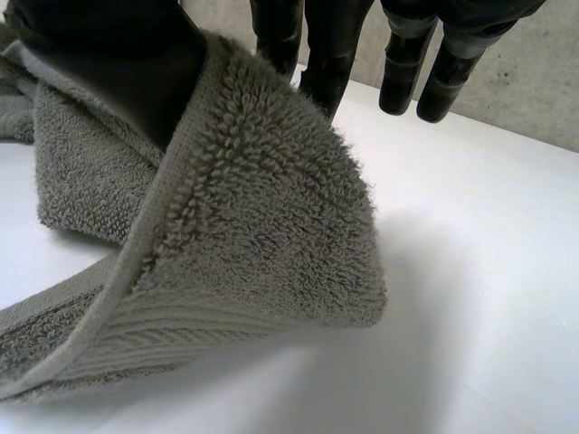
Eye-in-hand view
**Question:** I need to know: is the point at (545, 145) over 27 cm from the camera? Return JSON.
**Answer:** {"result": true}

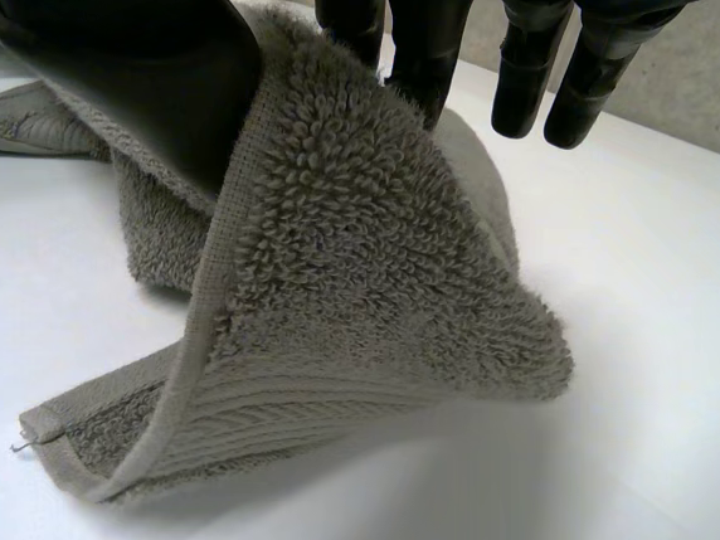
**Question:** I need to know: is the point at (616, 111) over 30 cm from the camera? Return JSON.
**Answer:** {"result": true}

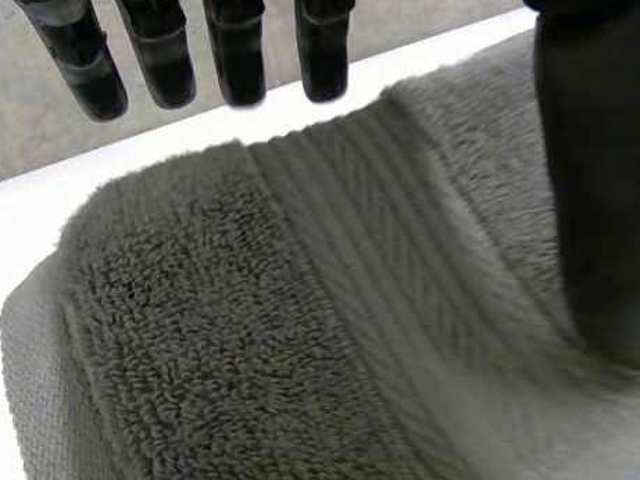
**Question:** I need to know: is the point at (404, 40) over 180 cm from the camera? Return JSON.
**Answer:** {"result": false}

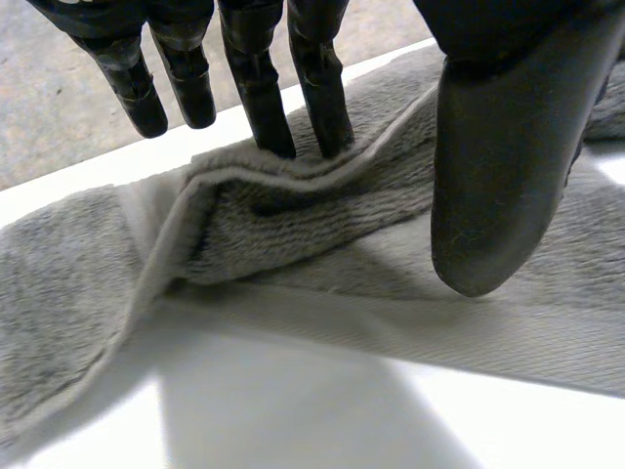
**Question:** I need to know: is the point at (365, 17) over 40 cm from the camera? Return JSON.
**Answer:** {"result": true}

